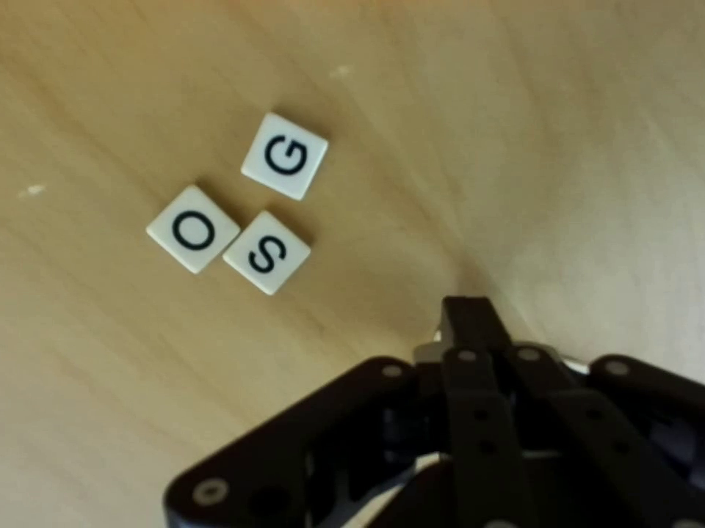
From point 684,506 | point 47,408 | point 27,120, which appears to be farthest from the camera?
point 47,408

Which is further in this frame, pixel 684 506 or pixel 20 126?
pixel 20 126

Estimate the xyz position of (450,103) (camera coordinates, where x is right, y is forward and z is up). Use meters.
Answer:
(0.029, 0.158, 0.047)

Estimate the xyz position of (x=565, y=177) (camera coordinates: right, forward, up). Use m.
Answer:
(0.067, 0.169, 0.027)

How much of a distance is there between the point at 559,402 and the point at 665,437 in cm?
2.9

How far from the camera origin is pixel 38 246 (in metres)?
0.153

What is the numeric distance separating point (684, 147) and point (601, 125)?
0.031 meters

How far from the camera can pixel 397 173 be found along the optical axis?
0.161 meters

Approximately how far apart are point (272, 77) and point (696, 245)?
151 millimetres

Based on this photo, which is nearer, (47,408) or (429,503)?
(429,503)

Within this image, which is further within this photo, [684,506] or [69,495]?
[69,495]

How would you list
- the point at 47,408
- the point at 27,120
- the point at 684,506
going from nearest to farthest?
the point at 684,506
the point at 27,120
the point at 47,408

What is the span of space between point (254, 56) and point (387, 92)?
3.8 cm

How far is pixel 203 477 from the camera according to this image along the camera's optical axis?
8.9cm

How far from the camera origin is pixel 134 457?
17.3 cm

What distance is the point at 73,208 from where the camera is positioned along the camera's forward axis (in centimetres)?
15.1

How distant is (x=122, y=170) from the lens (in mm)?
150

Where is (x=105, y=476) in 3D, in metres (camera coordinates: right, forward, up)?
(-0.078, 0.174, -0.067)

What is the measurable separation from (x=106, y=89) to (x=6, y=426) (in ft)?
0.343

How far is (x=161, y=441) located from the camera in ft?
0.568

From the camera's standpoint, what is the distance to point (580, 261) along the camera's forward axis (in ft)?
0.581

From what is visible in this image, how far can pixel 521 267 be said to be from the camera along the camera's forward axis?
0.175m

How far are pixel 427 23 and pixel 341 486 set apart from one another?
12.3cm
